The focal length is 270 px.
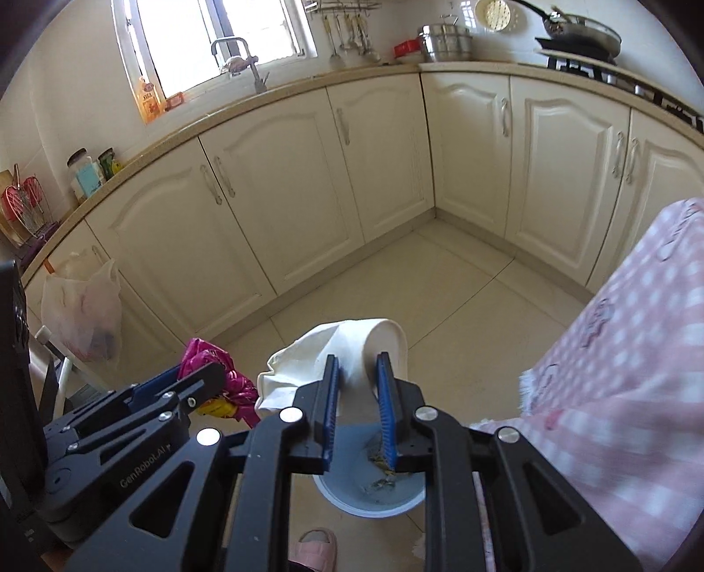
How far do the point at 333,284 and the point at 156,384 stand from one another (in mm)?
996

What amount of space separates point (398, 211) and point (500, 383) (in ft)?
2.644

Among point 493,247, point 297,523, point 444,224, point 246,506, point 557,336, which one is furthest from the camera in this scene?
point 444,224

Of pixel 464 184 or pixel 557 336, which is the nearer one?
pixel 557 336

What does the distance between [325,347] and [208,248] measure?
2.577 ft

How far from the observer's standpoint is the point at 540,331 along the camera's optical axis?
75.3cm

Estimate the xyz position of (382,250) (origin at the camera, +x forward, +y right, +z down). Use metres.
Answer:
(1.206, 0.125, -0.197)

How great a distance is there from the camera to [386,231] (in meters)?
1.163

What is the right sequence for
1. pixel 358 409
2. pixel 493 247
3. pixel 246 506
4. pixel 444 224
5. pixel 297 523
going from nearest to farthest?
pixel 246 506, pixel 358 409, pixel 297 523, pixel 493 247, pixel 444 224

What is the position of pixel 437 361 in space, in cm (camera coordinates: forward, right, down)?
(78.6, 25.2, 20.5)

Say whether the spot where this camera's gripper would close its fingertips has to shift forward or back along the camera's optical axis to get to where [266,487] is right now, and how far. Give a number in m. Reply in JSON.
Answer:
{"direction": "back", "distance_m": 0.083}

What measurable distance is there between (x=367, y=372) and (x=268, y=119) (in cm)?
80.1

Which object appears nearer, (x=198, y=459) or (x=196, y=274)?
(x=198, y=459)

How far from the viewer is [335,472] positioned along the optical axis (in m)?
0.499

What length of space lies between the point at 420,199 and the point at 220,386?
120.8cm

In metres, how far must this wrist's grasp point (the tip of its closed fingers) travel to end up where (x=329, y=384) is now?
0.034

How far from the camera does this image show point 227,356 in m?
0.167

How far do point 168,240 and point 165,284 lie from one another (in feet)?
0.502

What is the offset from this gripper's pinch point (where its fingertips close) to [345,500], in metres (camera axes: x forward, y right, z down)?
(0.269, -0.019, 0.347)

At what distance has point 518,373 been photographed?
2.249 ft

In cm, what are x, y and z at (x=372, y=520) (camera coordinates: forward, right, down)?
(50.0, 4.3, 56.1)

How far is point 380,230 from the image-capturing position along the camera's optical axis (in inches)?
44.92

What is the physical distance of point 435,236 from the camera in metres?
1.204

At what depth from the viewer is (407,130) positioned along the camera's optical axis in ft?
3.030

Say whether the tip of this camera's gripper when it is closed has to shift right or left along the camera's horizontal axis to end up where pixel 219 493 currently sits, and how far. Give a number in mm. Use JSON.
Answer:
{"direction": "left", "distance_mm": 36}

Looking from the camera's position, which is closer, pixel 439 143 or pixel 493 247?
pixel 439 143

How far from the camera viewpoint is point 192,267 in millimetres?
761
